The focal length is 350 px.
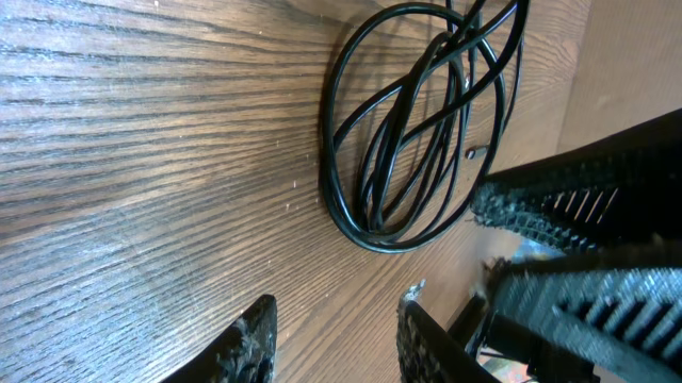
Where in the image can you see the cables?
(398, 149)

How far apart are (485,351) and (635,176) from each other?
1.390 ft

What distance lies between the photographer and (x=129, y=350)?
0.12 metres

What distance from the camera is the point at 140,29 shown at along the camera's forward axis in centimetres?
9.7

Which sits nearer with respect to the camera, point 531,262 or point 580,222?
point 531,262

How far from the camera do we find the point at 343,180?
0.628 feet

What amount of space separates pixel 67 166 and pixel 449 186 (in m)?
0.28

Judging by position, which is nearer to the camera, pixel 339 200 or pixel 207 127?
pixel 207 127

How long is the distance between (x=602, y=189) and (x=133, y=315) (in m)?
0.17

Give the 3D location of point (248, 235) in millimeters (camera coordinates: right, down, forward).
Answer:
(-40, 18, 148)

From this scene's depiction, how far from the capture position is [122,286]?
0.11 meters

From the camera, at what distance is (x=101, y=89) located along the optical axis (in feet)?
0.31

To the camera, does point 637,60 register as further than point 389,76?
Yes

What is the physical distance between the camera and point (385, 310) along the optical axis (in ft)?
0.91

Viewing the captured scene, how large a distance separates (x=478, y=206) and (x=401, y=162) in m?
0.11

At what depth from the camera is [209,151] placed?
0.405 feet

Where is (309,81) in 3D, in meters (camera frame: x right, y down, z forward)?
(-0.014, -0.049, 0.153)

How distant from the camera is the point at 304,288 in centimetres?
18.7
